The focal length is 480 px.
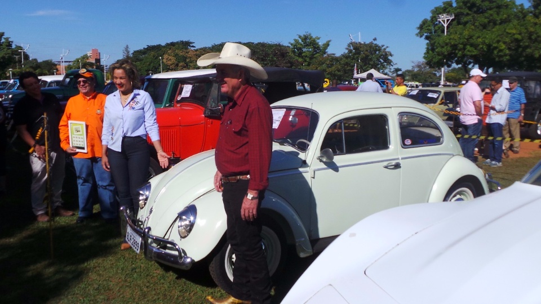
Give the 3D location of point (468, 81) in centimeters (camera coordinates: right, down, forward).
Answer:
(383, -136, 926)

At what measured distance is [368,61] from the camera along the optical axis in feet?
133

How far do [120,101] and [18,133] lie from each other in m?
1.96

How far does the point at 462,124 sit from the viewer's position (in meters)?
9.27

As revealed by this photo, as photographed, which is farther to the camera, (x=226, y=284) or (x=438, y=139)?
(x=438, y=139)

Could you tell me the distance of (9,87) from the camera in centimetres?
2658

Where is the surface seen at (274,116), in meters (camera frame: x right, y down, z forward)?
(0.04, -0.36, 4.96)

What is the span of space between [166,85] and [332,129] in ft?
16.6

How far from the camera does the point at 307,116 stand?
15.2 feet

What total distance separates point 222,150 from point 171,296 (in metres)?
1.61

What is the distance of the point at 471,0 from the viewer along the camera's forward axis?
4109 centimetres

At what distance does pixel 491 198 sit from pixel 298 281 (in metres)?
1.22

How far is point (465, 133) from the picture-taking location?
9.44 metres

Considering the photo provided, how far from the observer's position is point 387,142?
15.6 feet

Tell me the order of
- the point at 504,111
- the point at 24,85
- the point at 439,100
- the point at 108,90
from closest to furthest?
the point at 24,85 → the point at 504,111 → the point at 108,90 → the point at 439,100

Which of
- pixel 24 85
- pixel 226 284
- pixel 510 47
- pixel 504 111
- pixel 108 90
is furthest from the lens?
pixel 510 47

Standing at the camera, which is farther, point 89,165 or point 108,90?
point 108,90

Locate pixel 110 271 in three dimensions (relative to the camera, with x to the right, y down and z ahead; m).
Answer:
(-1.55, 1.16, 4.64)

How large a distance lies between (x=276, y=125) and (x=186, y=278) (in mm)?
1726

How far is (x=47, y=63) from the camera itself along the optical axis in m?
76.2

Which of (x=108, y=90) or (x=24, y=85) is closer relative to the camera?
(x=24, y=85)

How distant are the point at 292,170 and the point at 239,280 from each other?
1.15 meters

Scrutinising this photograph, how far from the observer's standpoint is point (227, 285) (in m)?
4.00
